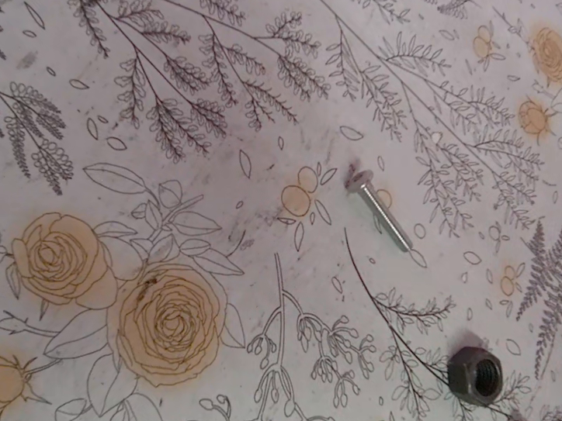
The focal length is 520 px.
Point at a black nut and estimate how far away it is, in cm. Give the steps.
Position in the image: (477, 380)
Endpoints: (447, 366), (503, 384)
Size in pixels = sqrt((503 - 447)^2 + (384 - 366)^2) = 59 px
True size ≈ 2.5 cm
Depth = focal length * true size / size in pixels = 520 * 2.5 / 59 = 22.0 cm
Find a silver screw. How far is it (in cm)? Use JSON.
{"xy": [359, 183], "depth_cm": 20.9}
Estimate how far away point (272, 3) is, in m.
0.209
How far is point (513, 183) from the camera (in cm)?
25.5
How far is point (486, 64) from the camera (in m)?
0.256
